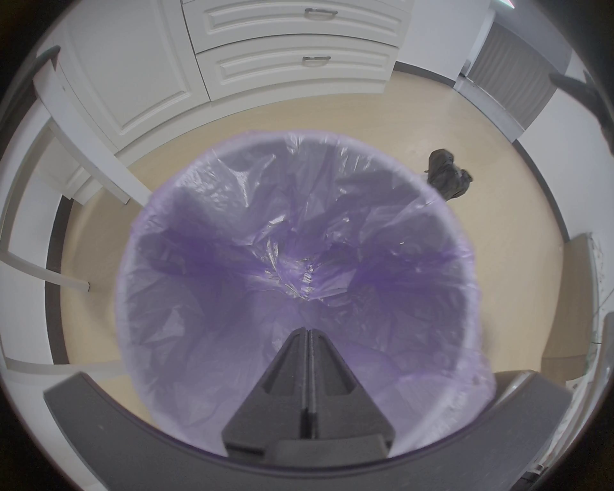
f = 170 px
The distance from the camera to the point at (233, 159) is 100 millimetres.
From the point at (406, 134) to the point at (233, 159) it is 686 millimetres.
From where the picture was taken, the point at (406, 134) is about 491 millimetres away.
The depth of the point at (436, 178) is 262 millimetres.
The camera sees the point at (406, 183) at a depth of 93 millimetres.
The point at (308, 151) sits 105 millimetres from the camera.
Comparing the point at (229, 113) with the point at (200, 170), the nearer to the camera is the point at (200, 170).
